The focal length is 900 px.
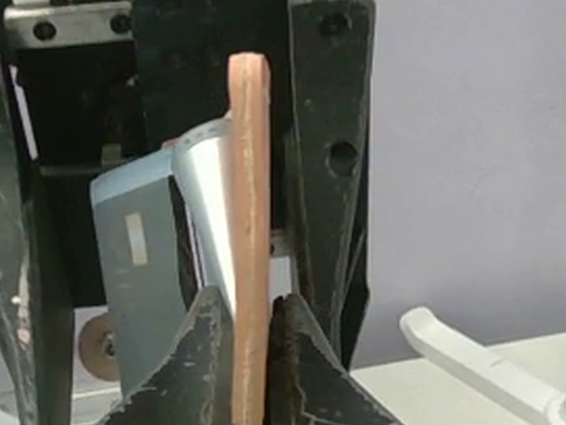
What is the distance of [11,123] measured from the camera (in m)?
0.215

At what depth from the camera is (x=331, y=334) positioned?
22.1 cm

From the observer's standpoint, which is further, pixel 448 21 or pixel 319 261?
pixel 448 21

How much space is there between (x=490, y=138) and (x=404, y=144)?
0.071 m

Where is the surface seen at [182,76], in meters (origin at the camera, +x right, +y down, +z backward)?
(-0.026, -0.035, -0.228)

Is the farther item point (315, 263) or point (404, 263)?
point (404, 263)

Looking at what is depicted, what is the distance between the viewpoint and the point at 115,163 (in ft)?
0.788

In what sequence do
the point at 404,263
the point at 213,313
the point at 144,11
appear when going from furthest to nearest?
the point at 404,263 > the point at 144,11 > the point at 213,313

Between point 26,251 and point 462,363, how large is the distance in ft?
1.967

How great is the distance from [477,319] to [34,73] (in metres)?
0.667

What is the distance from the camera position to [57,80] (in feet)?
0.777

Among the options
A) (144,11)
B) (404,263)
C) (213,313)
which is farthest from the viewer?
(404,263)

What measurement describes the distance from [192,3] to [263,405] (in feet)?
0.469

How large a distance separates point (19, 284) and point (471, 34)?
0.545 meters

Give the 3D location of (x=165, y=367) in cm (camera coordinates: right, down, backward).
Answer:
(-1.4, 1.9, -10.8)

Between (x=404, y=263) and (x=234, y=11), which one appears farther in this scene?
(x=404, y=263)

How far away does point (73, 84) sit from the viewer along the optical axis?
23.8 centimetres

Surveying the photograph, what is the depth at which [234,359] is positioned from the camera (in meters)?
0.110

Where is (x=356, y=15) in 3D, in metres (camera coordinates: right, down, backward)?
(0.018, -0.048, -0.218)

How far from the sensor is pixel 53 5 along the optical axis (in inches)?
8.91

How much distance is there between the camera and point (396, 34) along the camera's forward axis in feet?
2.253

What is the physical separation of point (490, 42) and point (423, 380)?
0.287 metres

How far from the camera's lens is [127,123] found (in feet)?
0.799
